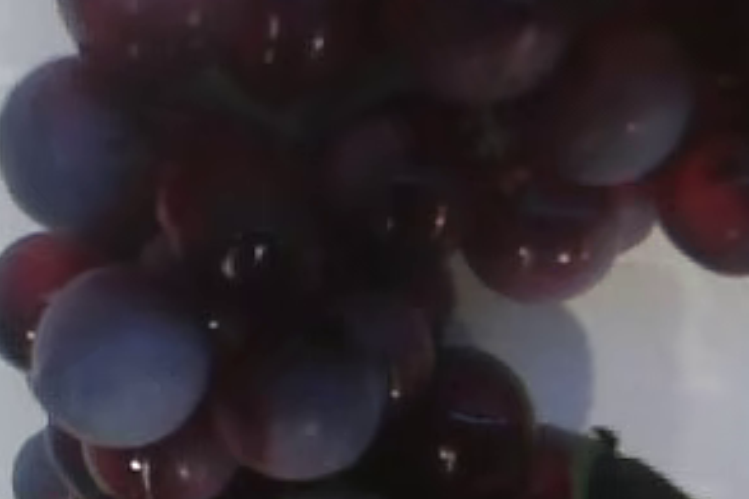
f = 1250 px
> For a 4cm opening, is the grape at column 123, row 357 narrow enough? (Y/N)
Y
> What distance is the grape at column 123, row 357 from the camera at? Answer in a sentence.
The image puts the grape at column 123, row 357 at a depth of 11.9cm.
